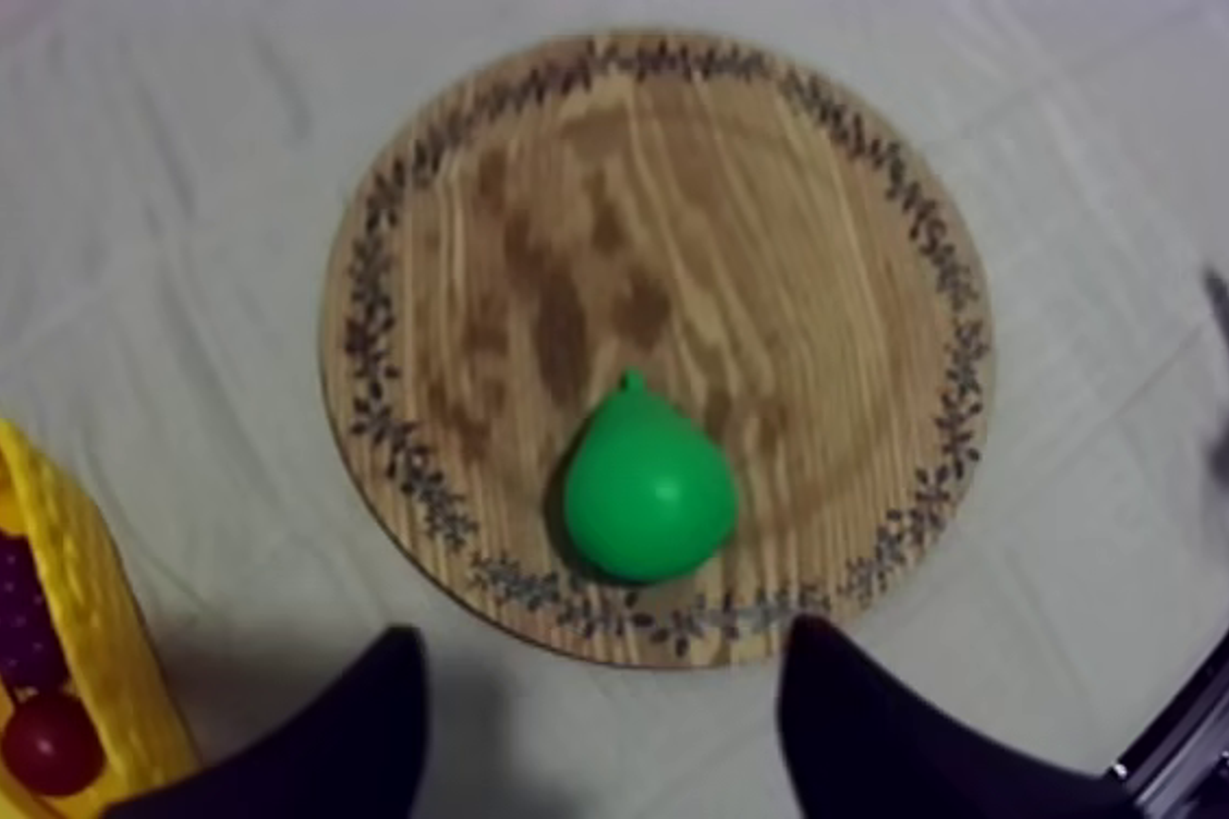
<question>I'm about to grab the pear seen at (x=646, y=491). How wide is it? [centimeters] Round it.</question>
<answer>7 cm</answer>
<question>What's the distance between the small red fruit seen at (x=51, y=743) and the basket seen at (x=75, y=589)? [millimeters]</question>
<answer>114 mm</answer>
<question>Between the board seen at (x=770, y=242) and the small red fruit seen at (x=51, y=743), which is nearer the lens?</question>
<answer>The small red fruit</answer>
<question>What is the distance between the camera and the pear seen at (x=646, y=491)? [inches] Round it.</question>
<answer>13 in</answer>
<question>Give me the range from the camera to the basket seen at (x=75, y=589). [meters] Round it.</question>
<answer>0.26 m</answer>
